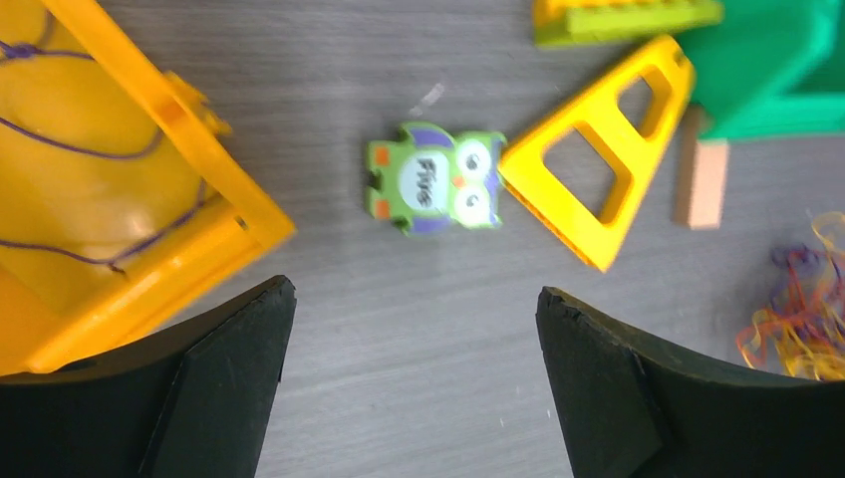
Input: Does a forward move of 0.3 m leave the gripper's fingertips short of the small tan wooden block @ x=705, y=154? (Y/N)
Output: N
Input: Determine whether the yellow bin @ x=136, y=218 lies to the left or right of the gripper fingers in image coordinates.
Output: Left
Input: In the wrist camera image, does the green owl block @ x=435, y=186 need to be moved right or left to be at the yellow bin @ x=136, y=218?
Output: Left
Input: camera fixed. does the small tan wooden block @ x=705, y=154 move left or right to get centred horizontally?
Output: Left
